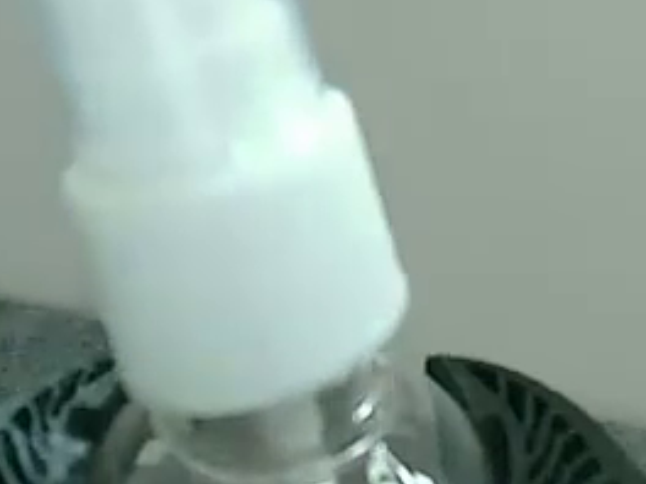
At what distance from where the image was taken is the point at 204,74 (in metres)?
0.084

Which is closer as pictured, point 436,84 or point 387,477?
point 387,477

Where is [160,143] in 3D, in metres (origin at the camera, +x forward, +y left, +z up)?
(0.085, 0.013, 0.008)

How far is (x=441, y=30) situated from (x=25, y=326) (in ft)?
0.489

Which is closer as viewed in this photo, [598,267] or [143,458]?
[143,458]

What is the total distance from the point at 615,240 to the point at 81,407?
0.195 meters

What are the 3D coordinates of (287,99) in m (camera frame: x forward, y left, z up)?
(0.086, 0.003, 0.011)

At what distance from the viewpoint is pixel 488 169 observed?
277 mm

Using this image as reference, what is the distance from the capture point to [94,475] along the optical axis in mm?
103

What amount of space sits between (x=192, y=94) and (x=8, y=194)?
0.834 ft

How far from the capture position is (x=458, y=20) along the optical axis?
26.1cm

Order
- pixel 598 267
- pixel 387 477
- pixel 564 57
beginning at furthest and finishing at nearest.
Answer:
pixel 598 267
pixel 564 57
pixel 387 477

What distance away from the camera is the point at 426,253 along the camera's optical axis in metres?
0.293

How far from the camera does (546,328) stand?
29.4 cm

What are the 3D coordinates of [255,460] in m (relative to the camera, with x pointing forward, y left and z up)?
(0.097, 0.006, -0.019)

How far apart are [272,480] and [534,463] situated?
24mm

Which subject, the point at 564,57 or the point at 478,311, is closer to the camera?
the point at 564,57

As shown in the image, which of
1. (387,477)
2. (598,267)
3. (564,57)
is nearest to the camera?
(387,477)

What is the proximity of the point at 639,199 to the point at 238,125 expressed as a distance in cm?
20.3

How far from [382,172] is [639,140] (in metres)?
0.065

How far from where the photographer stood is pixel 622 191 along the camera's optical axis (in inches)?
10.60

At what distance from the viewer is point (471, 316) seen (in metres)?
0.299

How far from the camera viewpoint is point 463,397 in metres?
0.110
